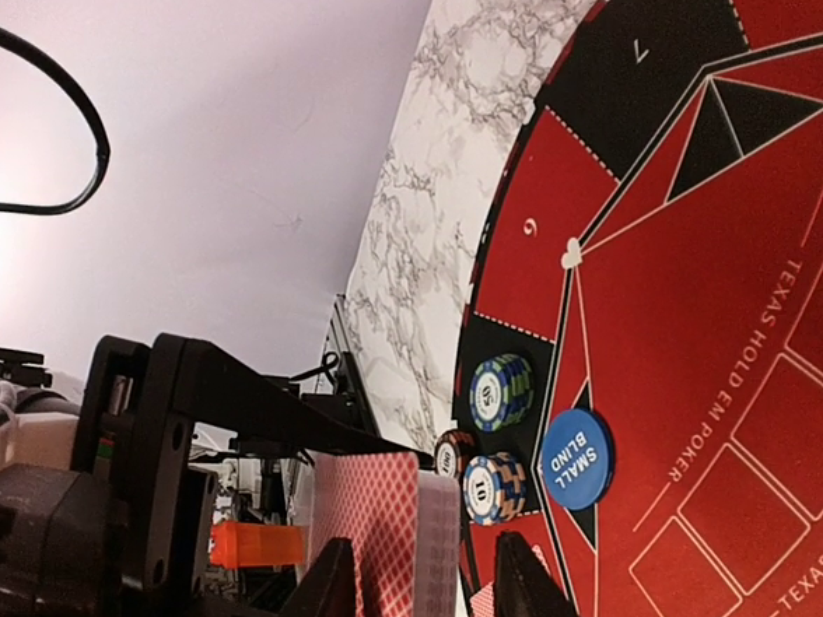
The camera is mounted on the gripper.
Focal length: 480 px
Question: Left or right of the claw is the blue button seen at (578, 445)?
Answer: Right, as far as I can tell.

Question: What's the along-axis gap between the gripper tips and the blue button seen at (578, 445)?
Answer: 101 mm from the fingertips.

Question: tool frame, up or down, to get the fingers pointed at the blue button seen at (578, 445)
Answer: It's down in the gripper's frame.

